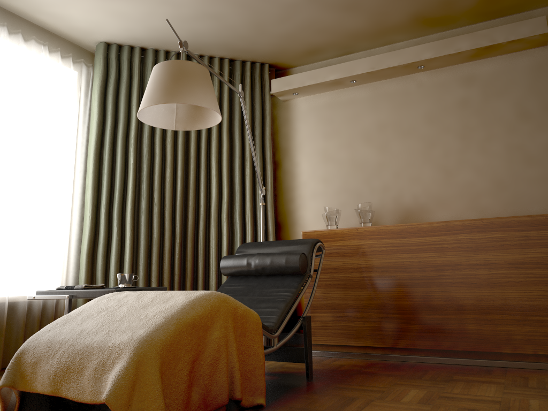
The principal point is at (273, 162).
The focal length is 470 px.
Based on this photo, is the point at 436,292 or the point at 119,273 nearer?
the point at 436,292

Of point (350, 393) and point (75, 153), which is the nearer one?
point (350, 393)

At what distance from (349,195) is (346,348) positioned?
122 centimetres

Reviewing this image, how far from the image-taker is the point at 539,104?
11.2 feet

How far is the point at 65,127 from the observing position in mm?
3608

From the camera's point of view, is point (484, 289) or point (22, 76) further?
point (22, 76)

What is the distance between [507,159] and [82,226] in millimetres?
3220

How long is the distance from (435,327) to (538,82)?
1923 mm

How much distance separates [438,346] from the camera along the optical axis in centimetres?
302

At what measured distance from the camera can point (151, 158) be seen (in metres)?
3.89

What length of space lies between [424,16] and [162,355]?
309cm

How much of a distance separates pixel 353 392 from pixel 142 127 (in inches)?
101

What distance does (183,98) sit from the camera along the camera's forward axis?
2366 mm

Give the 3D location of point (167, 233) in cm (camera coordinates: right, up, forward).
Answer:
(-84, -55, 373)

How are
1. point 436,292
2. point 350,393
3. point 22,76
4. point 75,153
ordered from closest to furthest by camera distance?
point 350,393, point 436,292, point 22,76, point 75,153

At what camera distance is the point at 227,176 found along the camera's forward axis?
399cm

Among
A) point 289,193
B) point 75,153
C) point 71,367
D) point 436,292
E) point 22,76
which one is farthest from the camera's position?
point 289,193

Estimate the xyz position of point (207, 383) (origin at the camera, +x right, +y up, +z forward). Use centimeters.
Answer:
(-25, -84, 179)

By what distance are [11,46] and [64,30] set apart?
18.9 inches

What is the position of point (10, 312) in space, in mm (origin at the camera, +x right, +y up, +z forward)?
(-1716, -972, 3078)

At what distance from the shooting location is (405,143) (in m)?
3.83

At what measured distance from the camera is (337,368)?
2934mm

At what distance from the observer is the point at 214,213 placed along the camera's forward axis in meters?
3.91
